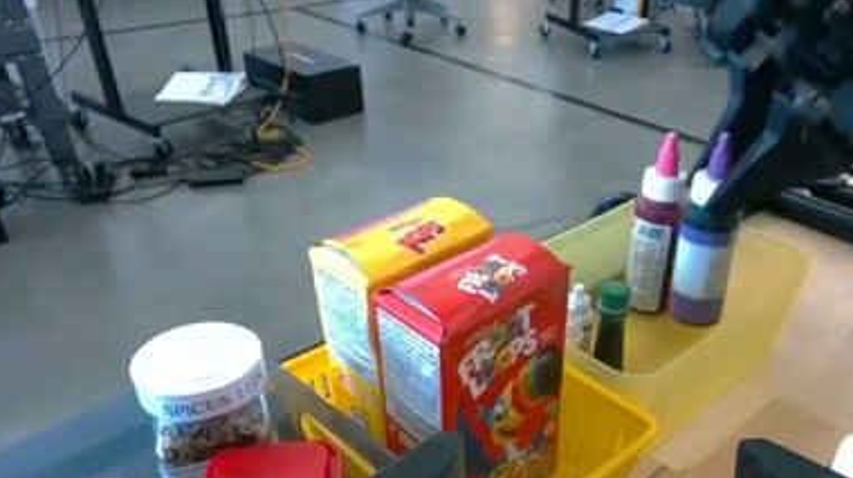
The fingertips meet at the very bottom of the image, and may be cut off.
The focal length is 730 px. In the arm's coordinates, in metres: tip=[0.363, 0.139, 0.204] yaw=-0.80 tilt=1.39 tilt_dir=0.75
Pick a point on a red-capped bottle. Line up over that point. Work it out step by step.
Red-capped bottle: at (658, 232)
Going straight down, the gripper lands: below the picture
Error right in the picture ~ 0.076 m
Error up in the picture ~ 0.350 m
Picture right, in the arm's axes = (cos(yaw), sin(yaw)) = (cos(-0.80), sin(-0.80)) = (0.697, -0.717)
Picture up, in the arm's axes = (-sin(yaw), cos(yaw)) = (0.717, 0.697)
Move = error right * picture right + error up * picture up = 0.076 * (0.697, -0.717) + 0.350 * (0.717, 0.697) = (0.304, 0.189) m
New position = tip + move = (0.363, 0.139) + (0.304, 0.189) = (0.667, 0.328) m
Length of the move = sqrt(0.304**2 + 0.189**2) = 0.358 m
Lined up already (within 0.02 m)? 0.358 >= 0.02, so no
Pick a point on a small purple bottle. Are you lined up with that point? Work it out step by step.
Small purple bottle: at (703, 247)
Going straight down, the gripper lands: below the picture
Error right in the picture ~ 0.097 m
Error up in the picture ~ 0.318 m
Picture right, in the arm's axes = (cos(yaw), sin(yaw)) = (cos(-0.80), sin(-0.80)) = (0.697, -0.717)
Picture up, in the arm's axes = (-sin(yaw), cos(yaw)) = (0.717, 0.697)
Move = error right * picture right + error up * picture up = 0.097 * (0.697, -0.717) + 0.318 * (0.717, 0.697) = (0.296, 0.152) m
New position = tip + move = (0.363, 0.139) + (0.296, 0.152) = (0.659, 0.291) m
Length of the move = sqrt(0.296**2 + 0.152**2) = 0.333 m
Lined up (within 0.02 m)? 0.333 >= 0.02, so no
